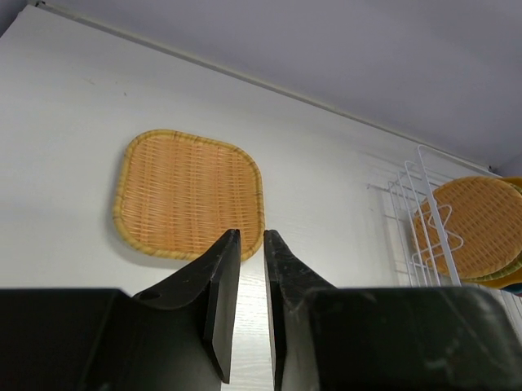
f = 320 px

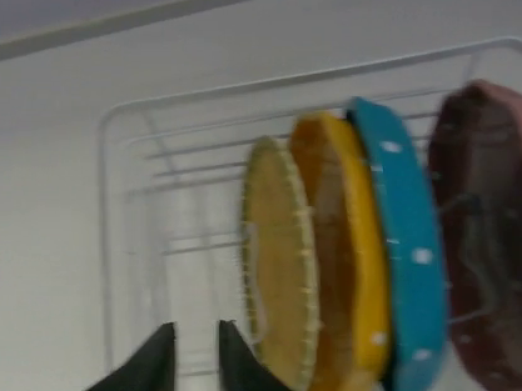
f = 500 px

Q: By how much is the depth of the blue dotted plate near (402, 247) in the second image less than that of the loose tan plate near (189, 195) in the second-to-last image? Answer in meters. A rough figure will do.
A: 0.19 m
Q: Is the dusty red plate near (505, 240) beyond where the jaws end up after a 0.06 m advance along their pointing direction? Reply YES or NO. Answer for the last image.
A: YES
